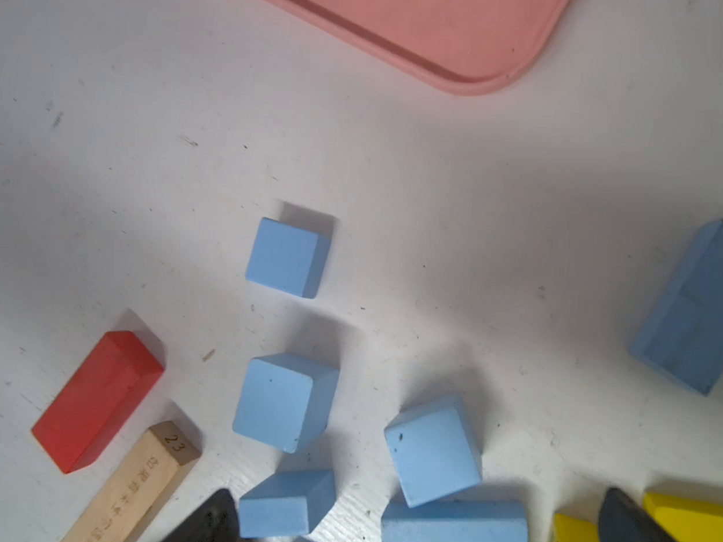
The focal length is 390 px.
1. Find the true width of the sky-blue wooden cube at [288, 250].
A. 5.4 centimeters
B. 3.3 centimeters
C. 2.1 centimeters
B.
2. What is the direct line distance between the small blue block at [288, 393] and the sky-blue wooden cube at [288, 250]?
A. 10.6 centimeters
B. 6.0 centimeters
C. 3.4 centimeters
D. 1.9 centimeters
B.
3. Give me the depth of the small blue block at [288, 393].
A. 15.9 centimeters
B. 10.1 centimeters
C. 6.4 centimeters
D. 4.1 centimeters
A.
4. How far back from the lens is the sky-blue wooden cube at [288, 250]?
A. 6.7 centimeters
B. 17.9 centimeters
C. 29.2 centimeters
D. 11.0 centimeters
B.
